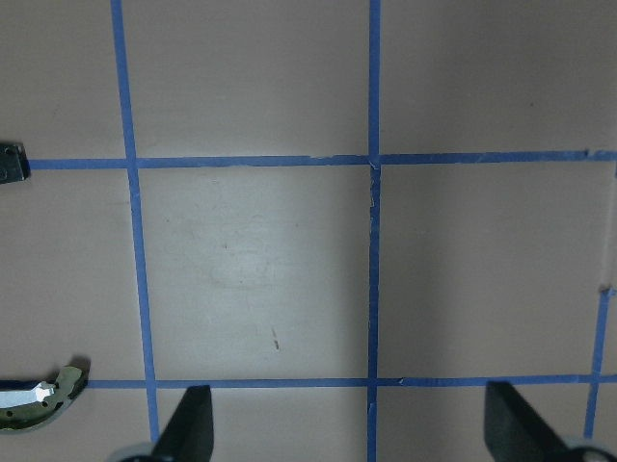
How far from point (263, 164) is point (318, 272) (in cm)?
12.5

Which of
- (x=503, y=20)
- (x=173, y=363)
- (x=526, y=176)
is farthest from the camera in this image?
(x=173, y=363)

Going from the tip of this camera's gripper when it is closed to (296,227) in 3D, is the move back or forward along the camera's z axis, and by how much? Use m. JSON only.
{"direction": "forward", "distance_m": 0.294}

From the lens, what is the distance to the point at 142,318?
18.68 inches

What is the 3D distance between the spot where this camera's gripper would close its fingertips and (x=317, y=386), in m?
0.347

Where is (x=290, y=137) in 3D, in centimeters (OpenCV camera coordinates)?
(-2.0, -9.4, 43.7)

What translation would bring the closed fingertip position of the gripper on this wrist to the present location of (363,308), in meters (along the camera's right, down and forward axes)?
(0.043, 0.022, 0.311)

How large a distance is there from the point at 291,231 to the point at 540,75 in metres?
0.282

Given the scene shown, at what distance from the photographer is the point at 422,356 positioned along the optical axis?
18.95 inches

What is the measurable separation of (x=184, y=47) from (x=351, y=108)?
0.168 m

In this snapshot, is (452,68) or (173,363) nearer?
(452,68)

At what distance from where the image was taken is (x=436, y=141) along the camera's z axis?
1.434 ft

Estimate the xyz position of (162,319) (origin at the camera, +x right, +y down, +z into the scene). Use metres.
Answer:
(-0.158, 0.092, 0.475)

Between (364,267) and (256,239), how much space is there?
0.377 ft

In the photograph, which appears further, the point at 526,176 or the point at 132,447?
the point at 132,447

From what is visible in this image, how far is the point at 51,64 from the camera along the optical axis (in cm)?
42.5

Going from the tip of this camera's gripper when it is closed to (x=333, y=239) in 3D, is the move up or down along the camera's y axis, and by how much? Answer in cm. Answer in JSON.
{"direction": "up", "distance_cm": 5.1}

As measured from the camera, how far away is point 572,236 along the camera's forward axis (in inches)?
17.89

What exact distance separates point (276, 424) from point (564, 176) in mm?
400

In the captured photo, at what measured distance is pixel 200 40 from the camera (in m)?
0.420

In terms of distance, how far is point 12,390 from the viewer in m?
0.467

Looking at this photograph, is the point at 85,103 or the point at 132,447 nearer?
the point at 85,103

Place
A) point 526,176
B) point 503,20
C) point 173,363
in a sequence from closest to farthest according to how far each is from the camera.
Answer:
point 503,20 < point 526,176 < point 173,363

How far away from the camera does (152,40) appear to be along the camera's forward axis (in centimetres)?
42.1

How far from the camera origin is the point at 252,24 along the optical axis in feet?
1.369

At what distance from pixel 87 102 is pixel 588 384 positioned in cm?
59.8

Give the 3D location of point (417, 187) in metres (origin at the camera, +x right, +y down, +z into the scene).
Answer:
(0.106, -0.046, 0.446)
